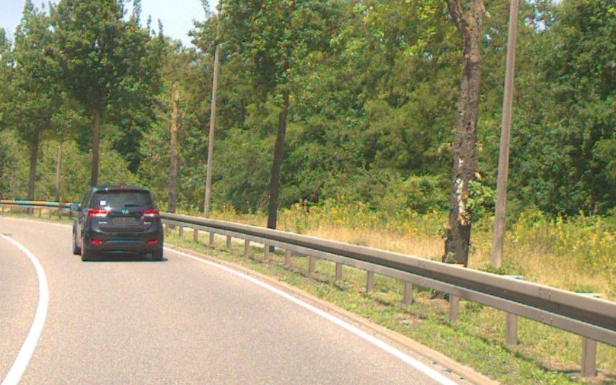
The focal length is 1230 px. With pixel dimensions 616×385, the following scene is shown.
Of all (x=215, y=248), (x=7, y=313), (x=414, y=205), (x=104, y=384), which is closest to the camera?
(x=104, y=384)

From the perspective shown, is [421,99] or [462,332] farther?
[421,99]

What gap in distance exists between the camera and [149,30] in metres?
52.2

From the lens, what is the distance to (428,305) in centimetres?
1619

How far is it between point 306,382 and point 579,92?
31991 millimetres

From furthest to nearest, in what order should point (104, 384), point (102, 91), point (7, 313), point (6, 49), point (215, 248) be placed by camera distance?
point (6, 49)
point (102, 91)
point (215, 248)
point (7, 313)
point (104, 384)

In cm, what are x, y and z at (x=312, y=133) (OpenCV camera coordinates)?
(17, -267, 5883)

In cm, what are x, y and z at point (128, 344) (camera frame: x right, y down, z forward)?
(-187, 150, 1271)

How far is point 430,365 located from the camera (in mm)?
11232

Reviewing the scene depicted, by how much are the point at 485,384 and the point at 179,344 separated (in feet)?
12.4

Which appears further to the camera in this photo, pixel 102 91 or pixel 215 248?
pixel 102 91

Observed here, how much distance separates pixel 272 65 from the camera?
28.6m

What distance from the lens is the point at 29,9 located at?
62.7 metres

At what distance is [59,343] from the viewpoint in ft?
41.5

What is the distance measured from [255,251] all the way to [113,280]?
334 inches

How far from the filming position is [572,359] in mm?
11101

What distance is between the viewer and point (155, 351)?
1208 centimetres

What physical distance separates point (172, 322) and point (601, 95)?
28.7 metres

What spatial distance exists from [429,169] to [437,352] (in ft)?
136

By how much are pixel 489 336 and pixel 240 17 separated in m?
16.5

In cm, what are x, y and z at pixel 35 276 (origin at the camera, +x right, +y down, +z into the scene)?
(-494, 145, 2204)

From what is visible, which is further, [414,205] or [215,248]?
[414,205]

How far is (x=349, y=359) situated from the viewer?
11634 millimetres
